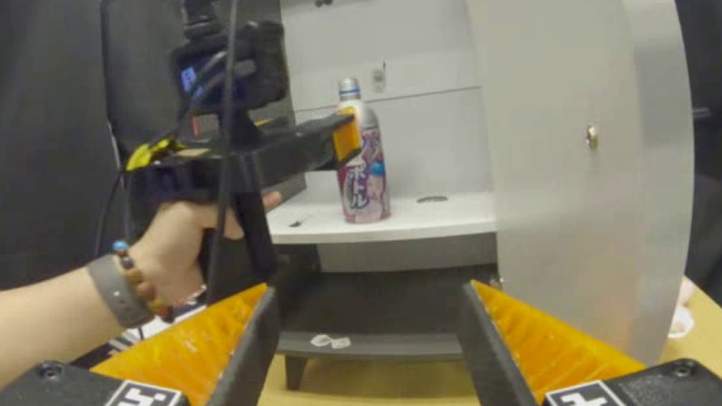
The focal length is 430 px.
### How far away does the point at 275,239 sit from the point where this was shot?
55.4 cm

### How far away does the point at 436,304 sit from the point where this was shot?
66.7 cm

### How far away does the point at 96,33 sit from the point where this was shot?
96.0 cm

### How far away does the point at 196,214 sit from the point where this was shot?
25.3 cm

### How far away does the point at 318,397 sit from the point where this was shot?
59.0 cm

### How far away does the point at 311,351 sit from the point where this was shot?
56.2 cm

